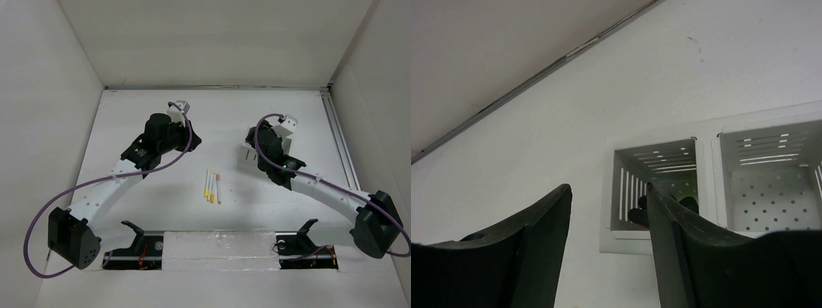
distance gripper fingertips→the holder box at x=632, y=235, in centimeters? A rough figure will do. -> 7 cm
